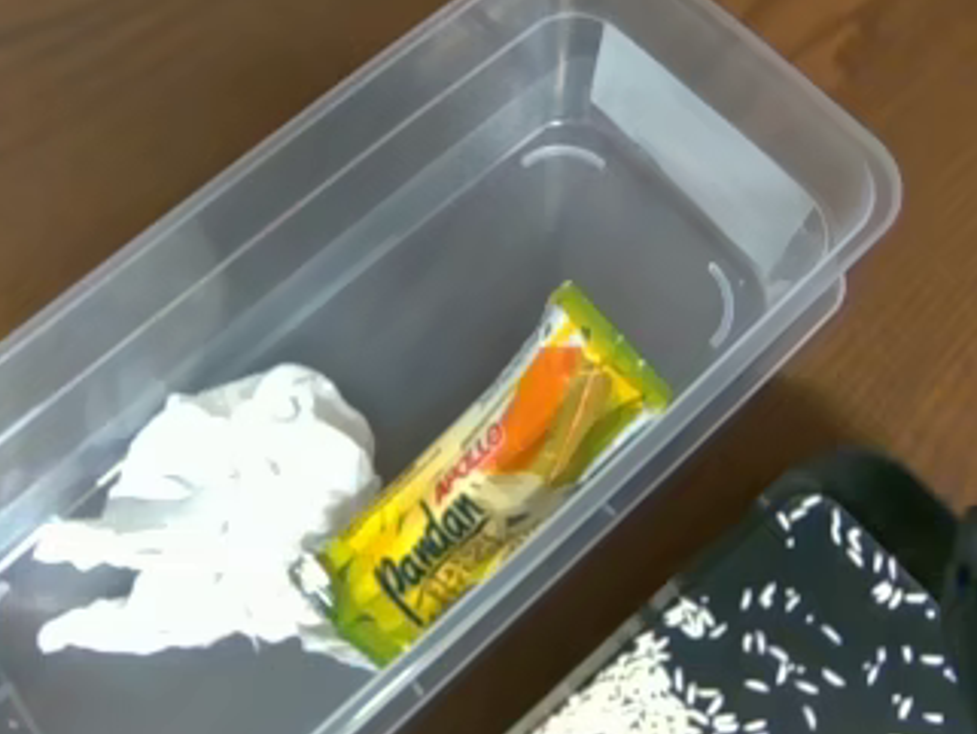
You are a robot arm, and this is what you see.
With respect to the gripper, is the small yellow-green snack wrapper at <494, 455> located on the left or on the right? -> Right!
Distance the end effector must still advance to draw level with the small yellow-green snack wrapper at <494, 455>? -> That'd be 19.5 cm.
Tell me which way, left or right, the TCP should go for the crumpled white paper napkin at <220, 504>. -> Left for the crumpled white paper napkin at <220, 504>.
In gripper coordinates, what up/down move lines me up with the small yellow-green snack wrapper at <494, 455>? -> The gripper should go 12.8 cm down.
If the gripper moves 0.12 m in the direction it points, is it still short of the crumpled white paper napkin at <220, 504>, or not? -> yes
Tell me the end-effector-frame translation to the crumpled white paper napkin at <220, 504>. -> Go 7.1 cm left, 13.7 cm down and 18.0 cm forward.
